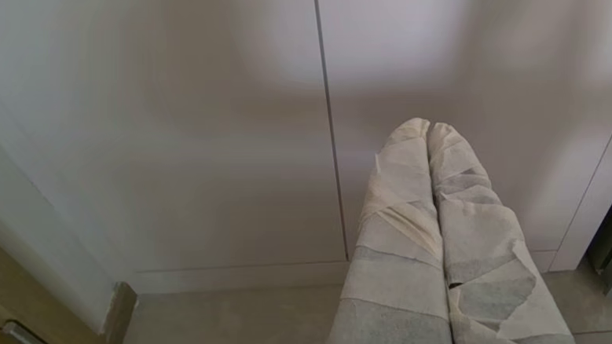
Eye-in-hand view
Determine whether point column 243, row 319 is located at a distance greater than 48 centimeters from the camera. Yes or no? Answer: Yes.
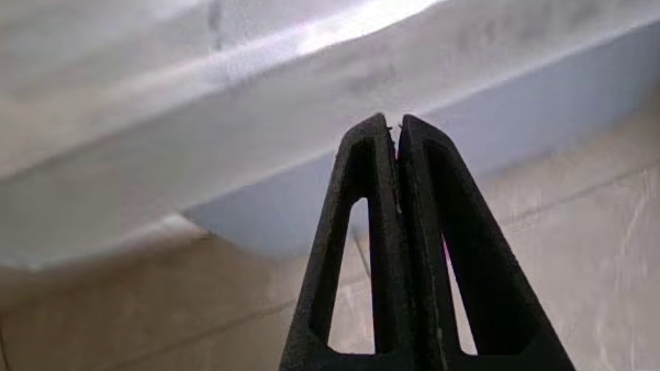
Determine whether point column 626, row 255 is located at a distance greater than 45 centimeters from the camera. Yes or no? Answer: Yes.
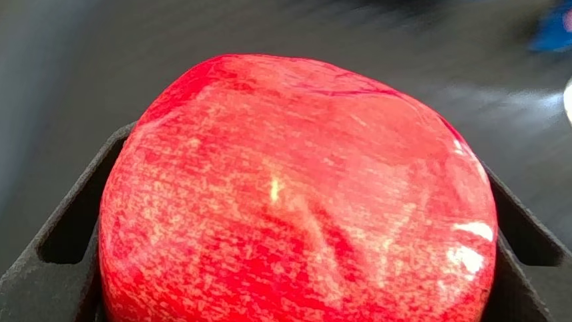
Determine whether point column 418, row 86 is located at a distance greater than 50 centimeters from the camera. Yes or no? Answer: No.
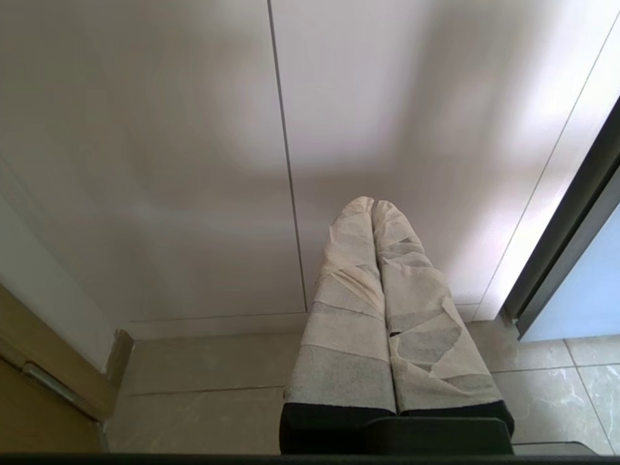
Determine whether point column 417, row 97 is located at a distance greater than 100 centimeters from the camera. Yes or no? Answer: No.
